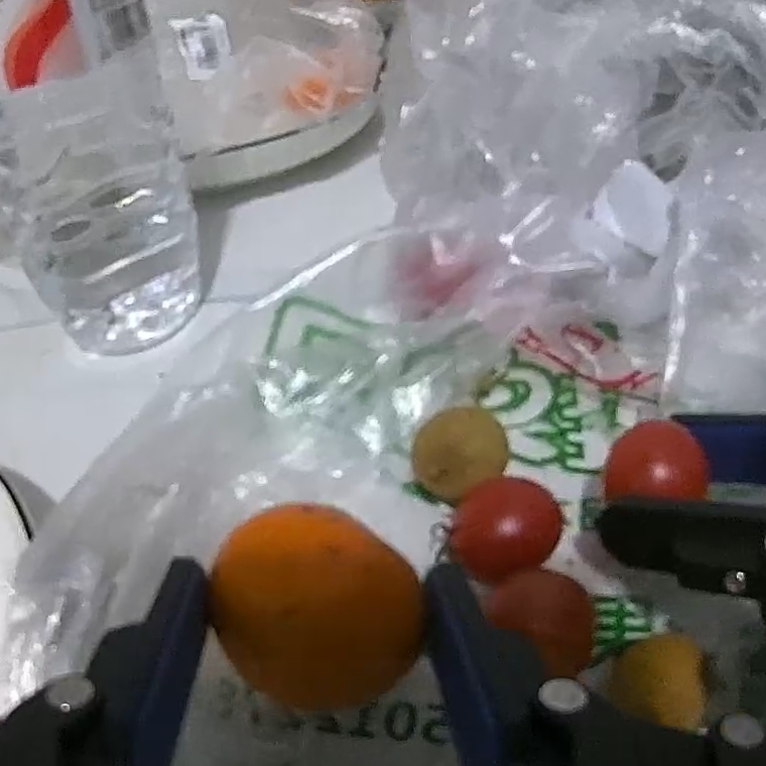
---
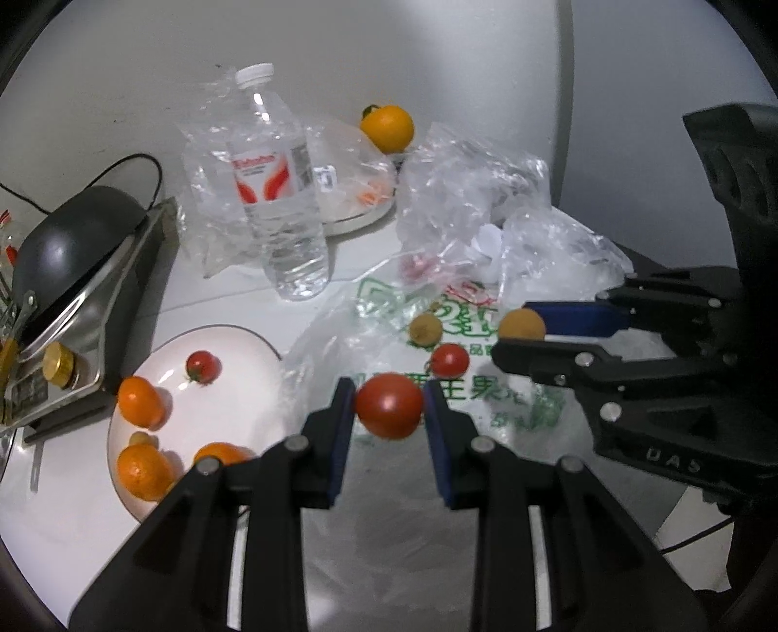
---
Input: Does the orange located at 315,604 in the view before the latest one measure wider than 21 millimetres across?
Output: Yes
